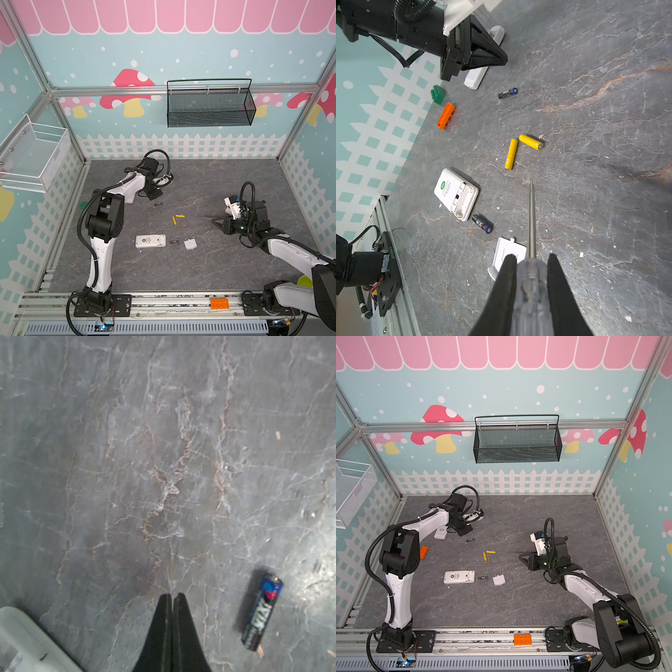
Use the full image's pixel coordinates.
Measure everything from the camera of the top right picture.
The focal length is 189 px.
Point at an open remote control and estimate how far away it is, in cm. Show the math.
Pixel: (455, 193)
Edges: (446, 207), (465, 179)
Size in pixels = √((465 - 446)² + (207 - 179)²) = 34 px
True size ≈ 5.6 cm
Distance from the camera = focal length · true size / size in pixels = 189 · 5.6 / 34 = 31.1 cm
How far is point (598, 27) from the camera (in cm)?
25.7
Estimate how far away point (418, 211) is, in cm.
43.1
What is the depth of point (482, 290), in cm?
24.0
